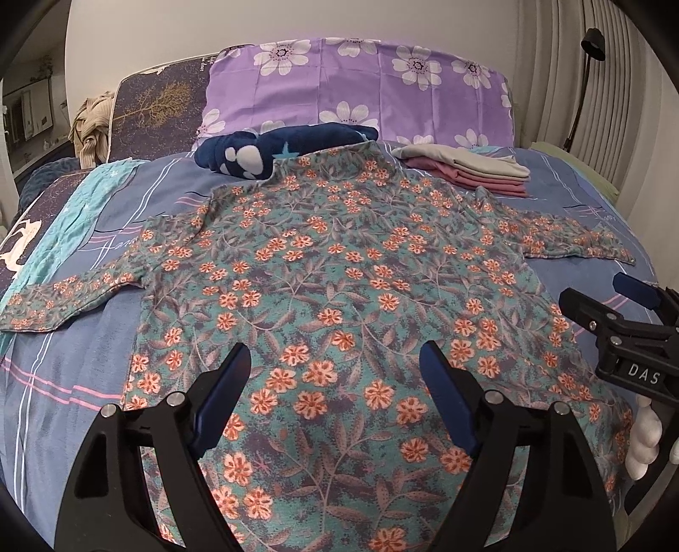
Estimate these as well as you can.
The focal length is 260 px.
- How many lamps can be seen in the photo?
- There is one lamp.
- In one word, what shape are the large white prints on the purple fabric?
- Flowers
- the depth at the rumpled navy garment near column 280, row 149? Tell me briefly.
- Around 0.417 m.
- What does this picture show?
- A floral long-sleeved garment is spread out on a bed, with folded cloths and a dark blue bundle behind it and black gripper parts in the foreground.
